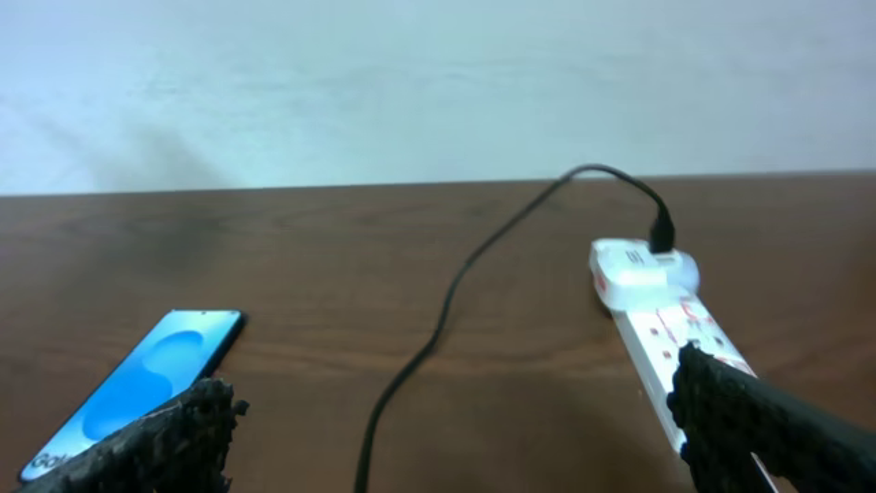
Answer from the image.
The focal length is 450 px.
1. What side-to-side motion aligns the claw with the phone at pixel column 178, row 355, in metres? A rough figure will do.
0.20 m to the left
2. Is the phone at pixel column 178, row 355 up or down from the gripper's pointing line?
down
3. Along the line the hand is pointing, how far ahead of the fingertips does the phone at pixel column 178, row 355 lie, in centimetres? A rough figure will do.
approx. 20 cm
